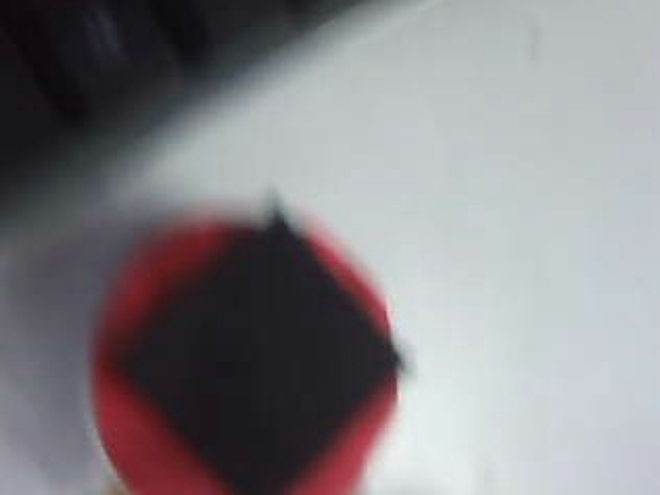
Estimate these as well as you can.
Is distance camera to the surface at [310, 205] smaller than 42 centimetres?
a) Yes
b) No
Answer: a
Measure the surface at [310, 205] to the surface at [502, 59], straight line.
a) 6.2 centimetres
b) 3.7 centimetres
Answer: a
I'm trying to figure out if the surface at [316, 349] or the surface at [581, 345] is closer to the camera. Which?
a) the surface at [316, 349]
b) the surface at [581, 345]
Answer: a
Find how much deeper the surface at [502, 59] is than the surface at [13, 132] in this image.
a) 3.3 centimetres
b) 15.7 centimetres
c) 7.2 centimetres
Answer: c
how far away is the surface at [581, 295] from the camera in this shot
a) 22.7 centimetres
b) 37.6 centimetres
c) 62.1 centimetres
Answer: a
